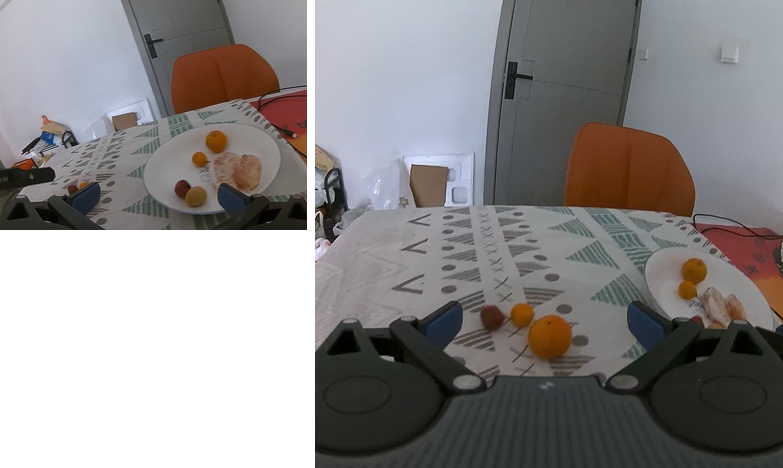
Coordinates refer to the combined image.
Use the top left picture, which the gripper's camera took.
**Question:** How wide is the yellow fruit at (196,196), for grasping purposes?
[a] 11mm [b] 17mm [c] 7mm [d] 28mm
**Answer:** [d] 28mm

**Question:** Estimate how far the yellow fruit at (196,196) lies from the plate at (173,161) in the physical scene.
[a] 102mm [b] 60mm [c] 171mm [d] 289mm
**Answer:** [a] 102mm

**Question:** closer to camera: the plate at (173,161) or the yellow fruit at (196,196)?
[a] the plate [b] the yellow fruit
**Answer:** [b] the yellow fruit

